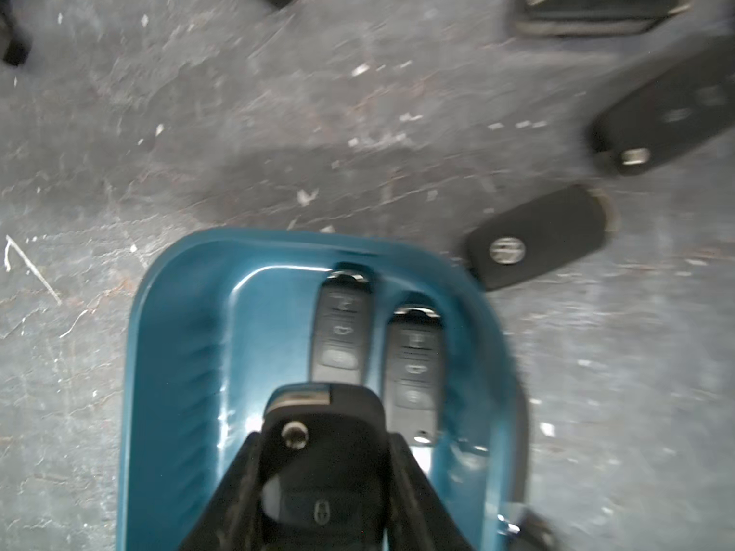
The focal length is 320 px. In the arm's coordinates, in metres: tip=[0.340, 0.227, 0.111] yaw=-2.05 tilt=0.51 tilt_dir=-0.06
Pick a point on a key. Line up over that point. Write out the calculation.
Key: pixel (342, 333)
Going straight down, the gripper lands at: (331, 447)
Gap right in the picture ~ -0.012 m (measured parallel to the ground, though from here the point appears right of the landing spot)
Gap up in the picture ~ 0.015 m
Picture right, in the arm's axes = (cos(yaw), sin(yaw)) = (cos(-2.05), sin(-2.05)) = (-0.461, -0.887)
Picture up, in the arm's axes = (-sin(yaw), cos(yaw)) = (0.887, -0.461)
Move = gap right * picture right + gap up * picture up = -0.012 * (-0.461, -0.887) + 0.015 * (0.887, -0.461) = (0.019, 0.004) m
New position = tip + move = (0.340, 0.227) + (0.019, 0.004) = (0.359, 0.231) m
Length of the move = sqrt(0.019**2 + 0.004**2) = 0.019 m
Lined up before moving (within 0.02 m)? 0.019 < 0.02, so yes
